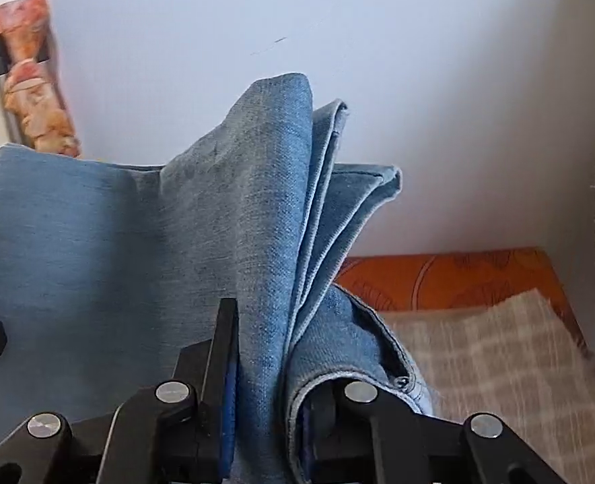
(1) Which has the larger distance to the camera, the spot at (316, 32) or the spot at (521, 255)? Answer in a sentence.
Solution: Measured from the camera, the farther of the spot at (316, 32) and the spot at (521, 255) is the spot at (521, 255).
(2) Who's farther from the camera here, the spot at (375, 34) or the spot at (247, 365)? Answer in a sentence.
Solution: In terms of distance to the camera, between the spot at (375, 34) and the spot at (247, 365) the larger belongs to the spot at (375, 34).
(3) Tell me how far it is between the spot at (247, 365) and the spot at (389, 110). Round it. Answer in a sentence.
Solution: A straight line from the spot at (247, 365) to the spot at (389, 110) would be 30 centimeters long.
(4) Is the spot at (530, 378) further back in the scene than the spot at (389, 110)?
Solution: No.
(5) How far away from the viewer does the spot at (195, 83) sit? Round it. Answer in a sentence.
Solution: The camera sees the spot at (195, 83) at a depth of 34 centimeters.
